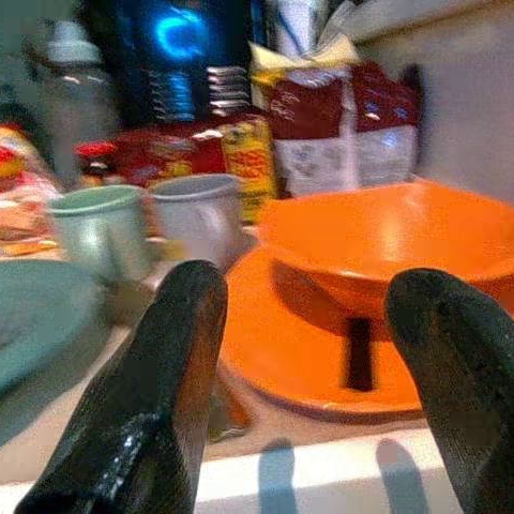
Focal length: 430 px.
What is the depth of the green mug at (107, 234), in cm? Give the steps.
True span ≈ 7.1 cm
Edges: (59, 242), (146, 229)
Apparent span = √((146 - 59)² + (242 - 229)²) = 88 px
Distance from the camera = focal length × true span / apparent span = 430 × 7.1 / 88 = 34.7 cm
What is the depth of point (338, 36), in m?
0.626
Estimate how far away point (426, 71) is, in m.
0.453
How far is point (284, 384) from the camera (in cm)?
21.8
